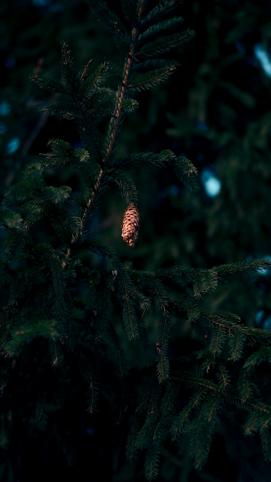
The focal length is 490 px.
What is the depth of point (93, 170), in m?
0.944
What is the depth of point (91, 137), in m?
0.906
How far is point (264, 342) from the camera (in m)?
0.856
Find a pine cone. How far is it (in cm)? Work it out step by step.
Pixel: (131, 225)
Opposite edges: (131, 247), (132, 204)
Size in the image = sqrt((132 - 131)**2 + (247 - 204)**2) = 43 px
Real size ~ 7.8 cm
Depth = focal length * real size / size in the image = 490 * 7.8 / 43 = 88.9 cm
